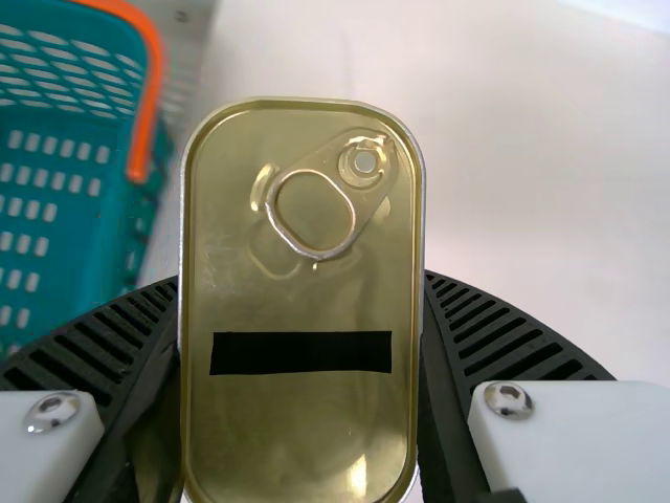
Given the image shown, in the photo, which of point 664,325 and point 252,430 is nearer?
point 252,430

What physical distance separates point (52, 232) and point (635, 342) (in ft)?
1.81

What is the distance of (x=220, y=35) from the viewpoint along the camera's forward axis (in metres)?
0.34

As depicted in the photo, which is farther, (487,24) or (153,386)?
(487,24)

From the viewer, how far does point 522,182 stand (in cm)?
35.0

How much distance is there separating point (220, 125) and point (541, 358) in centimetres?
8.5

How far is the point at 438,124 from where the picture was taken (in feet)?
1.14

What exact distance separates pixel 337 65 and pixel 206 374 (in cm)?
31.2

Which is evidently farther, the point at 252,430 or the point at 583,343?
the point at 583,343

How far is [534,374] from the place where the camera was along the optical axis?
0.08 meters

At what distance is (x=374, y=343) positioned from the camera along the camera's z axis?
3.73 inches

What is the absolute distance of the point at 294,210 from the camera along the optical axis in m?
0.09

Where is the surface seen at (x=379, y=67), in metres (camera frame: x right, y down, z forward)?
(0.038, -0.152, 0.348)

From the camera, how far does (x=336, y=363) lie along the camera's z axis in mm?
94

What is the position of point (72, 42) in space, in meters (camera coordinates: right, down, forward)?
(-0.193, -0.149, 0.298)

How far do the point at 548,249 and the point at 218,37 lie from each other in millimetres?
328

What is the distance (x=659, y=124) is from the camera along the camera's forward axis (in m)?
0.38

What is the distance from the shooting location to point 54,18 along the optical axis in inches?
10.78

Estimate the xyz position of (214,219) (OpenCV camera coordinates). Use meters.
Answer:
(-0.027, -0.006, 0.092)

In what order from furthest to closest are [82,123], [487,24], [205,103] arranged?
[82,123], [487,24], [205,103]

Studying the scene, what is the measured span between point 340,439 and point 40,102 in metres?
0.45

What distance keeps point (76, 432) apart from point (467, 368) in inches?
2.69

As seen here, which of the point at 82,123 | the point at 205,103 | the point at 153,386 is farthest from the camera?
the point at 82,123
